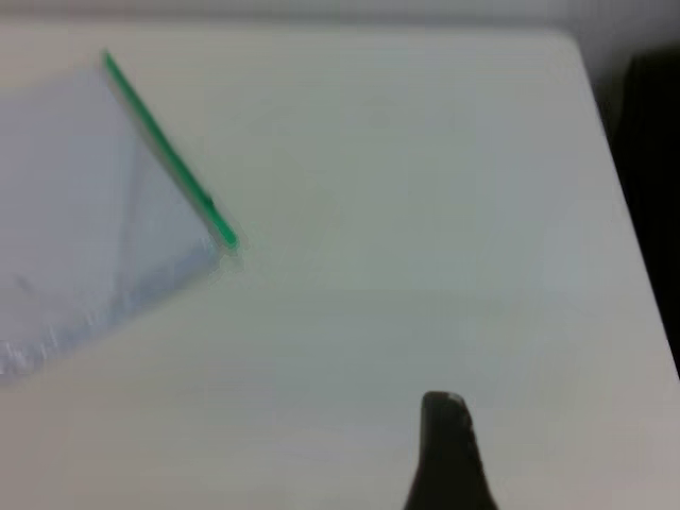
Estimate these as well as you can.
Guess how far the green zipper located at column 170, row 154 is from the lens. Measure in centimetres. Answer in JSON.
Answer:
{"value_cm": 64.6}
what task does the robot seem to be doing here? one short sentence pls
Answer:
The gripper seems to be working near a clear bag on a white table, possibly to handle or zip it.
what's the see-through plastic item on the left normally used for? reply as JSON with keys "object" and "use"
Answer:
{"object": "clear plastic bag", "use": "holding and storing items"}
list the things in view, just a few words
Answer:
clear plastic bag with green edge strip, white table, dark gripper tip
